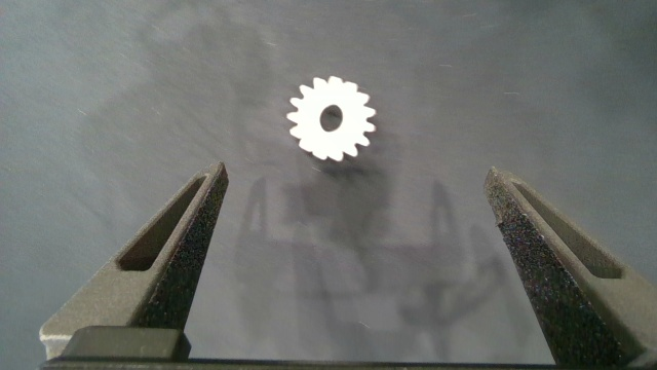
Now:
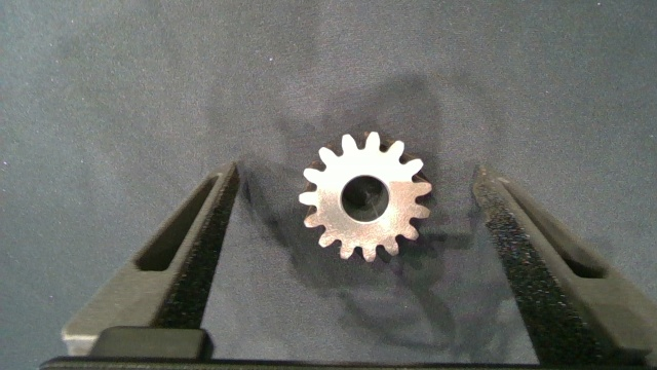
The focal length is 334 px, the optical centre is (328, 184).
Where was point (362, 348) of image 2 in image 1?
[336, 248]
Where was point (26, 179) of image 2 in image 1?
[94, 123]
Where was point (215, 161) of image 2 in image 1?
[232, 109]
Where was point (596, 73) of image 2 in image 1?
[478, 54]
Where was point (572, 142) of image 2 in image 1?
[468, 97]
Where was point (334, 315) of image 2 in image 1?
[314, 221]
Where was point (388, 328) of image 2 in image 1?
[354, 231]
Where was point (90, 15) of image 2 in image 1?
[154, 14]
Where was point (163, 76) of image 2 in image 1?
[200, 53]
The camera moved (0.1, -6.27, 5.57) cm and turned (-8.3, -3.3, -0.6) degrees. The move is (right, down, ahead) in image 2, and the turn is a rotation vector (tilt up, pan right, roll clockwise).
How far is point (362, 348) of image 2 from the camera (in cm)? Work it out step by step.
Match in image 1: (336, 248)
Lens distortion: small
Without the rotation = (336, 248) rotated by (8.3, 3.3, 0.6) degrees = (355, 199)
Parallax in y = 199 − 348 = -149 px
Pixels from centre = 199 − 184 = 15 px
Depth = (focal length × move down − pixels from centre × move ahead) ÷ parallax = (334 × (-6.27) − 15 × 5.57) ÷ (-149) = (-2094.18 − 83.55) ÷ (-149) = -2177.73 ÷ (-149) = 14.6 cm
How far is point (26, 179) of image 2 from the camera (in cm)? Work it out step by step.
Match in image 1: (94, 123)
Lens distortion: small
Without the rotation = (94, 123) rotated by (8.3, 3.3, 0.6) degrees = (114, 72)
Parallax in y = 72 − 179 = -107 px
Pixels from centre = 72 − 184 = -112 px
Depth = (focal length × move down − pixels from centre × move ahead) ÷ parallax = (334 × (-6.27) − (-112) × 5.57) ÷ (-107) = (-2094.18 − (-623.84)) ÷ (-107) = -1470.34 ÷ (-107) = 13.7 cm
